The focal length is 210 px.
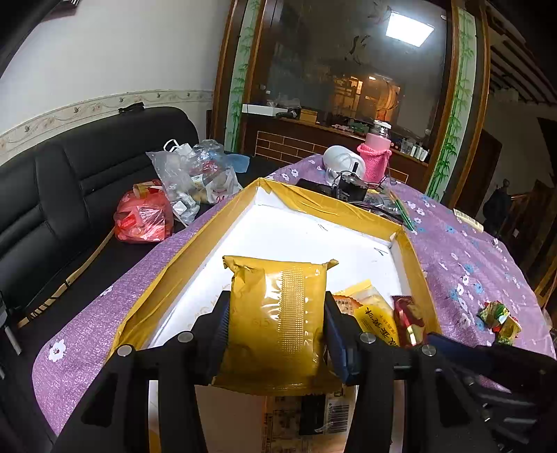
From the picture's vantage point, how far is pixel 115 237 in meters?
0.675

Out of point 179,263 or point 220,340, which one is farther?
point 179,263

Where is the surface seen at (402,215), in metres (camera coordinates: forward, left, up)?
(0.367, -0.254, 0.049)

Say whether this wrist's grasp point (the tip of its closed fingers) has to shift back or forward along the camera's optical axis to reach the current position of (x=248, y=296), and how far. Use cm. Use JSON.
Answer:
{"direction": "back", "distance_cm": 3.1}

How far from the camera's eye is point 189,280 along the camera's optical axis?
176 mm

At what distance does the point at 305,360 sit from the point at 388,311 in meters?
0.127

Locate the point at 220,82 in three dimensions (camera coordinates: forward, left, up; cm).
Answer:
(116.0, 38.1, 110.2)

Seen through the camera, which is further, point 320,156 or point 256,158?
point 256,158

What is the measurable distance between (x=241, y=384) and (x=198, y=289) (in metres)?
0.111

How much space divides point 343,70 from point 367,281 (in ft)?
4.705

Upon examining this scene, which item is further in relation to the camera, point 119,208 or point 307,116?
point 307,116

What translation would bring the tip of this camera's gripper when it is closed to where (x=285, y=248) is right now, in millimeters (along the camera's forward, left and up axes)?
(119, -13, 25)

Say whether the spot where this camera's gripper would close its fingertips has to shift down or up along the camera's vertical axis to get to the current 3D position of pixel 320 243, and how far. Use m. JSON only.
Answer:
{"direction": "up", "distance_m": 0.031}

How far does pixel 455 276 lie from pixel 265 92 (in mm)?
1556

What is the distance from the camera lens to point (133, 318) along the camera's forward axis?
0.104 metres

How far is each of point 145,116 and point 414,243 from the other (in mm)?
1252

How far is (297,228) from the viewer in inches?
11.32

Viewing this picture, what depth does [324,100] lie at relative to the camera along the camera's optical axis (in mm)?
1185

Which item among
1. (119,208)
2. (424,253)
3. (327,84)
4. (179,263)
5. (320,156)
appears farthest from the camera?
(327,84)

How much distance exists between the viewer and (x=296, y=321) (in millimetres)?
95

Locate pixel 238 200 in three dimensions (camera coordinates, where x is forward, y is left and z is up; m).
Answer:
(0.251, 0.044, 0.048)

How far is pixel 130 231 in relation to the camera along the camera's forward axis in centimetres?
63.2

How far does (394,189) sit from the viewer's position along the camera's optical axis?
557 mm

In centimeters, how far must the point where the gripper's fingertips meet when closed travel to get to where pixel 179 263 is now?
8.1

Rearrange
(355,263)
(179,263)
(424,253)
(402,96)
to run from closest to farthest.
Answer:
(179,263) → (355,263) → (424,253) → (402,96)

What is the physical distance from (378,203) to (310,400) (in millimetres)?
358

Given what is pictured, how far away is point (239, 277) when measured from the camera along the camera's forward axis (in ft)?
0.344
